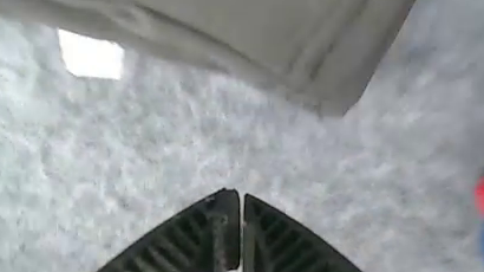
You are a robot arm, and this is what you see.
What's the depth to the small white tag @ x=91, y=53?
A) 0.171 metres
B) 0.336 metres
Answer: A
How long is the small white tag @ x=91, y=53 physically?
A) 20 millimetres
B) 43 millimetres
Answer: A
